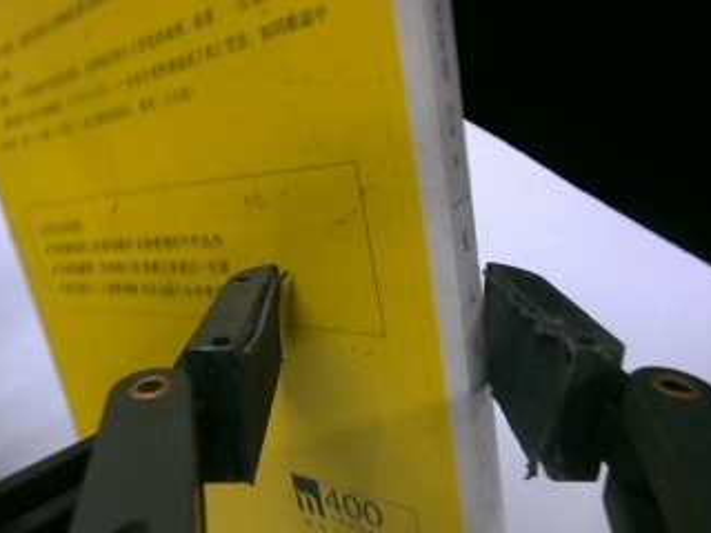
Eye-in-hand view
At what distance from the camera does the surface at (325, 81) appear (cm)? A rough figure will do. 10
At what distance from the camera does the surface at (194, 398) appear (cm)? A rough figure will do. 7
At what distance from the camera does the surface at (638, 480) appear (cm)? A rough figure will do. 7
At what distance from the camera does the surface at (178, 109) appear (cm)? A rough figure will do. 12
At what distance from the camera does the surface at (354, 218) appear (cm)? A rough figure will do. 9
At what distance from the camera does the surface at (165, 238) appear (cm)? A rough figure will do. 13
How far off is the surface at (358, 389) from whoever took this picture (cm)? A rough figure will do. 10
